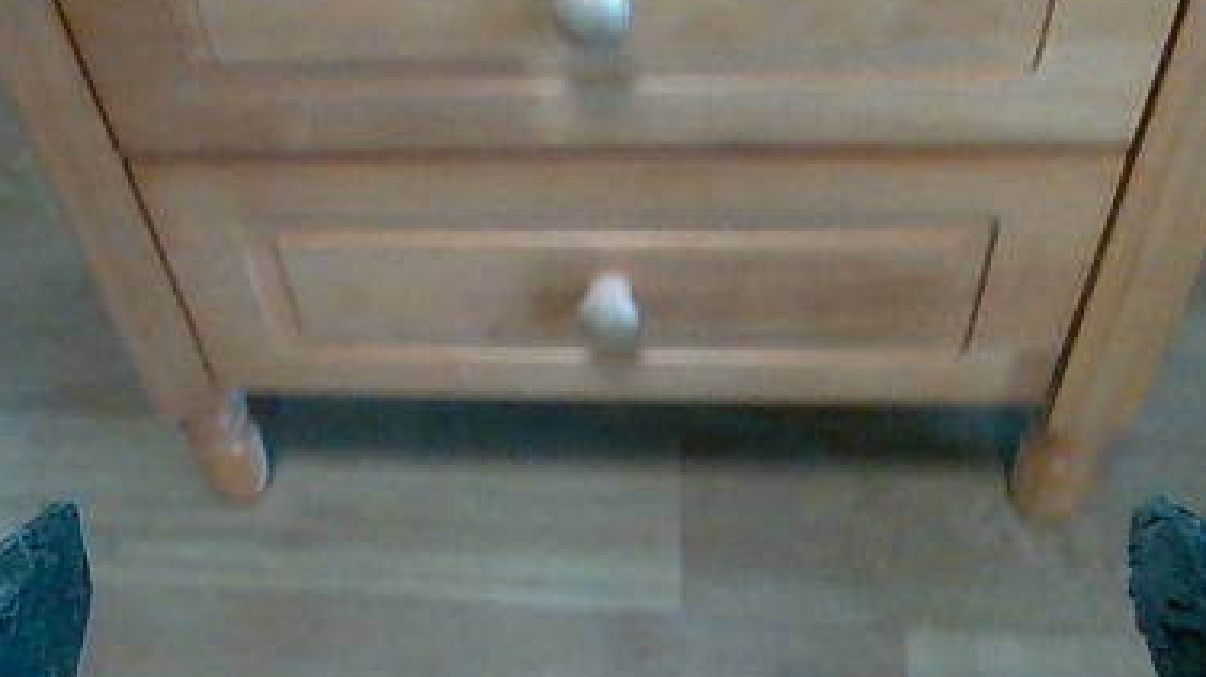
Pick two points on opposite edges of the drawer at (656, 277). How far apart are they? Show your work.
Physical span ≈ 37.0 cm
Endpoints: (178, 277), (1082, 277)
Span in the image = 1082 - 178 = 904 px
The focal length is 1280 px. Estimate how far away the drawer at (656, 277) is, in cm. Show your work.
Distance from the camera = focal length × physical span / span in the image = 1280 × 37.0 / 904 = 52.4 cm
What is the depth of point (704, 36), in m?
0.43
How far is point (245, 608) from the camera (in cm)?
64.4
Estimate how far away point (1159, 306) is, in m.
0.50
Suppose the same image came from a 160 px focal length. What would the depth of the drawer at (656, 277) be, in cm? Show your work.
Distance from the camera = focal length × physical span / span in the image = 160 × 37.0 / 904 = 6.5 cm
